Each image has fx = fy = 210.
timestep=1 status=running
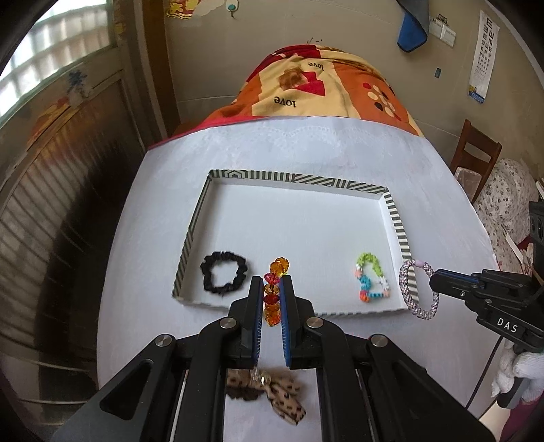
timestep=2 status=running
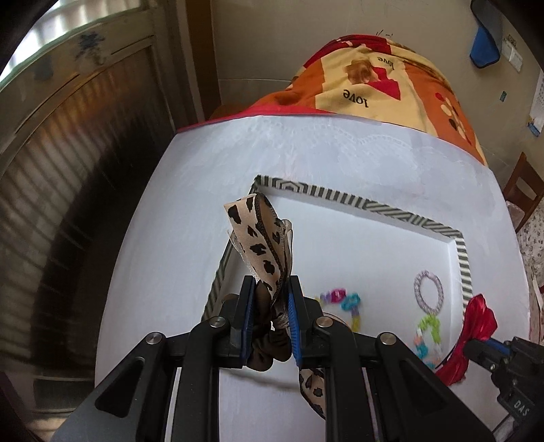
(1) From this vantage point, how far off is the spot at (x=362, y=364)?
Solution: Somewhere near 6.4 cm.
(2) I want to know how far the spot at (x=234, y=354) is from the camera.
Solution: 6.5 cm or so.
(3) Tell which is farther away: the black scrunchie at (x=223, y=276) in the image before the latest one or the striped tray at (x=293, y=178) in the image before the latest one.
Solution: The more distant is the striped tray.
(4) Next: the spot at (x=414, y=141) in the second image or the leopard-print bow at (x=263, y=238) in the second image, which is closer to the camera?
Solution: Looks like the leopard-print bow at (x=263, y=238) in the second image.
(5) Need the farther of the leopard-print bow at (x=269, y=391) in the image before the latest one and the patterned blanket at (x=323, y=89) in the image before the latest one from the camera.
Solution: The patterned blanket is more distant.
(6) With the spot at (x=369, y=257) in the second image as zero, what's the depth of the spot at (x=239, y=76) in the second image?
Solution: The gap is 29.1 cm.
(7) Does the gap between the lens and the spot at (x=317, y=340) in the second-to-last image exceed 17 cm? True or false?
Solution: false
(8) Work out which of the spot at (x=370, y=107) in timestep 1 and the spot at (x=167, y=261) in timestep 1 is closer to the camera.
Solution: I'd say the spot at (x=167, y=261) in timestep 1.
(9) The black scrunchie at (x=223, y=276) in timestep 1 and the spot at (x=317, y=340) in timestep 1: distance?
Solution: My estimate is 22.3 cm.
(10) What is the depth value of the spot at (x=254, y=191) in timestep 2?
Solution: The depth is 26.6 cm.
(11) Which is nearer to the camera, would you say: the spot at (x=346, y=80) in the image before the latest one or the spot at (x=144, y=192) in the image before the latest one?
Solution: Going with the spot at (x=144, y=192) in the image before the latest one.
